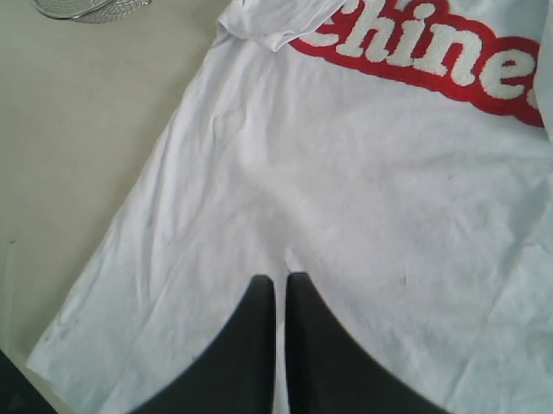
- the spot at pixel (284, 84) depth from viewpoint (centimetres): 42
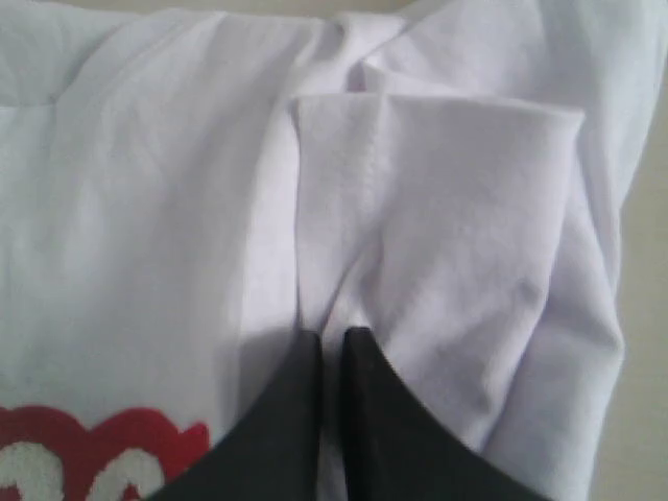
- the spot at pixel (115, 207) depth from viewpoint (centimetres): 17
